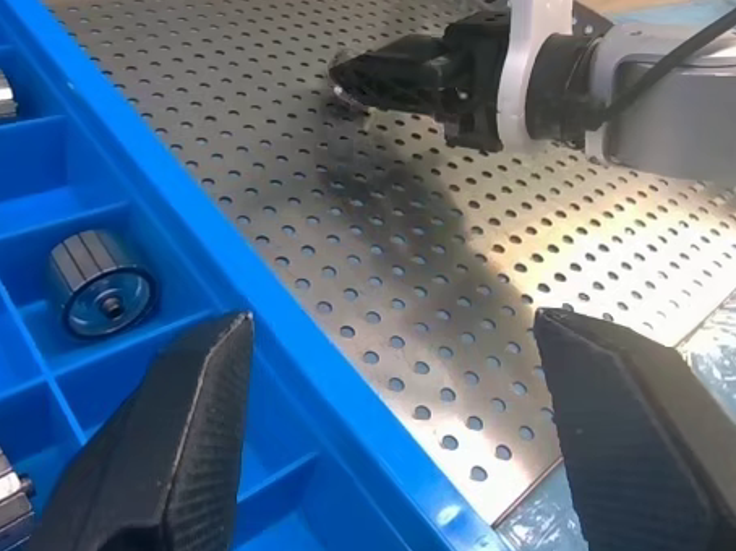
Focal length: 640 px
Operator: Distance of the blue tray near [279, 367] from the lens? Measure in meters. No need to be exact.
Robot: Approximately 0.18 meters.
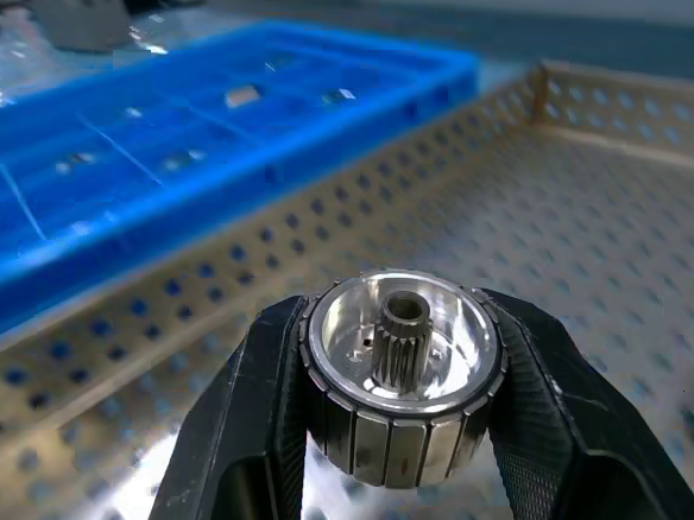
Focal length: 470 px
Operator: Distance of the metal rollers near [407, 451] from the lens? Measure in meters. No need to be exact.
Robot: Approximately 0.07 meters.
